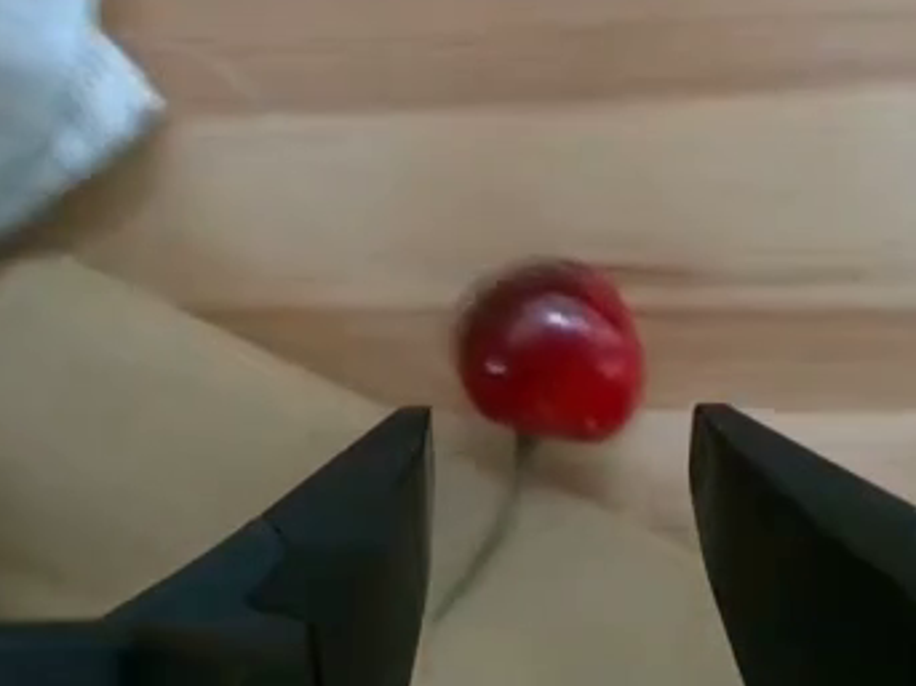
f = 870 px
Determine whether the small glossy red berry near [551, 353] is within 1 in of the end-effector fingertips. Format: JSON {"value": true}
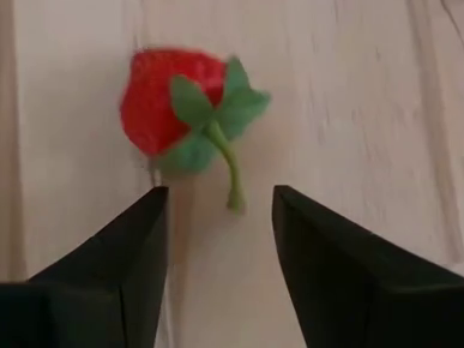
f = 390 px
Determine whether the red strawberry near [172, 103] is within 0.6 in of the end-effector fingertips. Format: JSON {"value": false}
